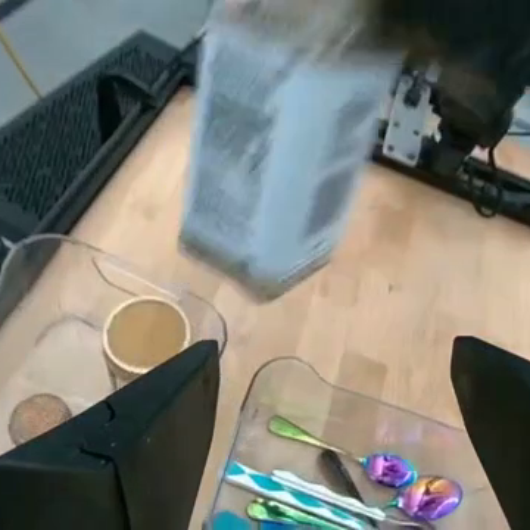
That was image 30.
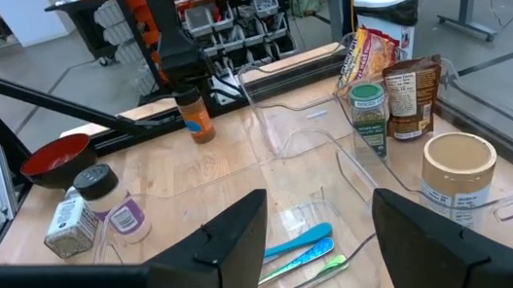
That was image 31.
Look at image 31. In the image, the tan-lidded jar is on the right.
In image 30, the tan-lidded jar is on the left.
